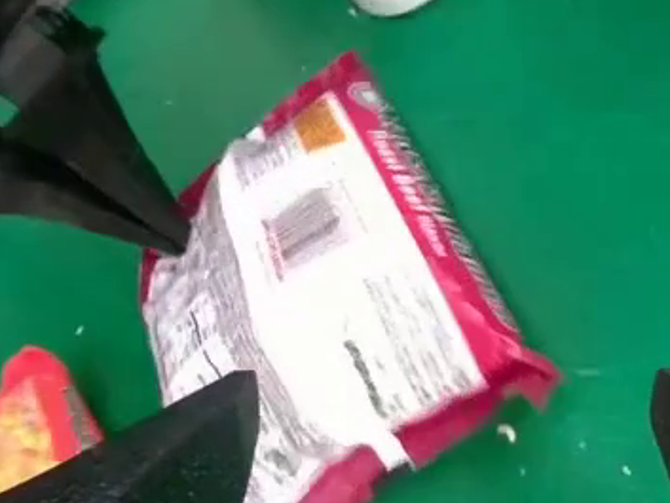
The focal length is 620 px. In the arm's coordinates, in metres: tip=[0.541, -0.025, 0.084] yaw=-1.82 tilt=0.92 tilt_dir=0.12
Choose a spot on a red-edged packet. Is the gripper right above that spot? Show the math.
Red-edged packet: pixel (340, 312)
Where the gripper would land: (563, 475)
Error right in the image ≈ -0.049 m
Error up in the image ≈ 0.042 m
Image right, in the arm's axes = (cos(yaw), sin(yaw)) = (cos(-1.82), sin(-1.82)) = (-0.247, -0.969)
Image up, in the arm's axes = (-sin(yaw), cos(yaw)) = (0.969, -0.247)
Move = error right × image right + error up × image up = -0.049 × (-0.247, -0.969) + 0.042 × (0.969, -0.247) = (0.053, 0.037) m
Goal = tip + move = (0.541, -0.025) + (0.053, 0.037) = (0.594, 0.012) m
Length of the move = √(0.053² + 0.037²) = 0.065 m
Lined up (within 0.02 m)? 0.065 ≥ 0.02, so no
